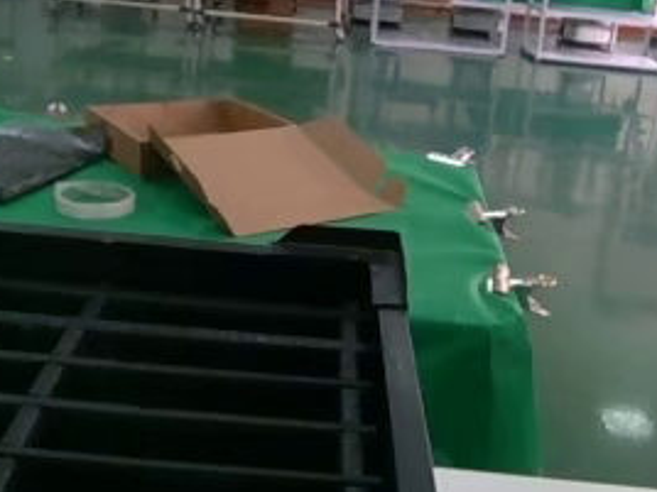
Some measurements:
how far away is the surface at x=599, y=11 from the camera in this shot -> 6586 mm
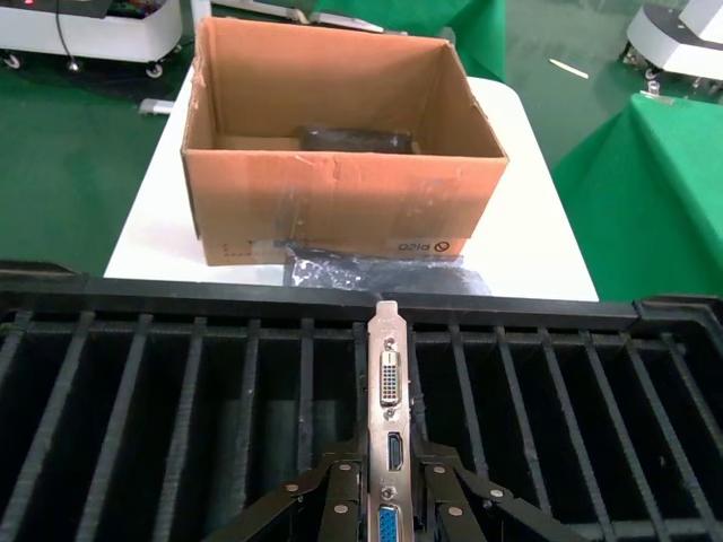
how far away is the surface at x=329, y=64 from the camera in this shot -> 579 mm
